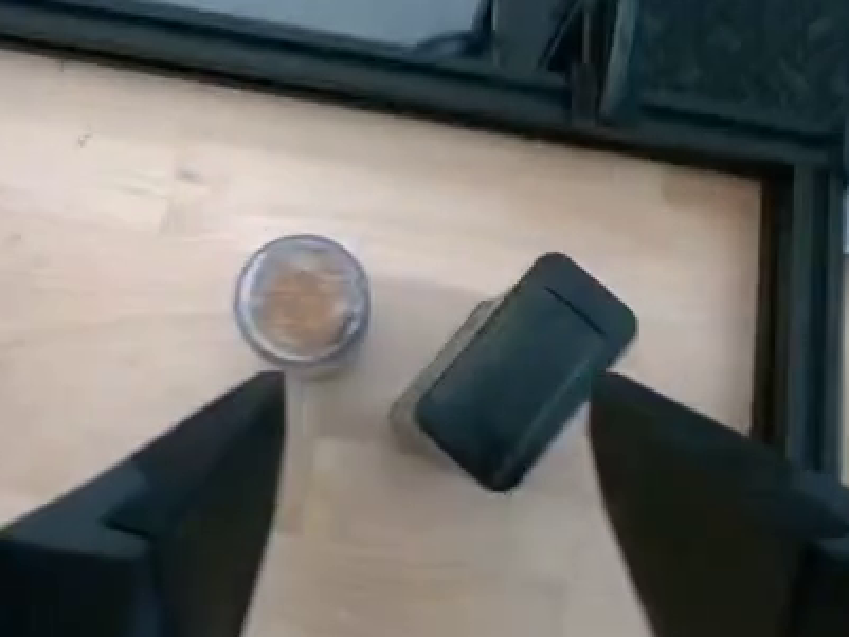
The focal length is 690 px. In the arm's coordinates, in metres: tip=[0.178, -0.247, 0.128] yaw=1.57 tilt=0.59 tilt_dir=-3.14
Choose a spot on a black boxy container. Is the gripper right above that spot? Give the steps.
Black boxy container: pixel (515, 373)
Spot straight below the gripper: (417, 408)
Error right in the picture ≈ 0.023 m
Error up in the picture ≈ 0.008 m
Picture right, in the arm's axes = (cos(yaw), sin(yaw)) = (cos(1.57), sin(1.57)) = (0.001, 1.000)
Picture up, in the arm's axes = (-sin(yaw), cos(yaw)) = (-1.000, 0.001)
Move = error right × picture right + error up × picture up = 0.023 × (0.001, 1.000) + 0.008 × (-1.000, 0.001) = (-0.008, 0.023) m
Target = tip + move = (0.178, -0.247) + (-0.008, 0.023) = (0.170, -0.224) m
Distance to move = √((-0.008)² + 0.023²) = 0.024 m
Lined up (within 0.02 m)? 0.024 ≥ 0.02, so no
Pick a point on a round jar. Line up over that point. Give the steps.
Round jar: pixel (303, 297)
Spot straight below the gripper: (417, 408)
Error right in the picture ≈ -0.031 m
Error up in the picture ≈ 0.031 m
Picture right, in the arm's axes = (cos(yaw), sin(yaw)) = (cos(1.57), sin(1.57)) = (0.001, 1.000)
Picture up, in the arm's axes = (-sin(yaw), cos(yaw)) = (-1.000, 0.001)
Move = error right × picture right + error up × picture up = -0.031 × (0.001, 1.000) + 0.031 × (-1.000, 0.001) = (-0.031, -0.031) m
Target = tip + move = (0.178, -0.247) + (-0.031, -0.031) = (0.147, -0.278) m
Distance to move = √((-0.031)² + (-0.031)²) = 0.044 m
Lined up before moving (within 0.02 m)? 0.044 ≥ 0.02, so no
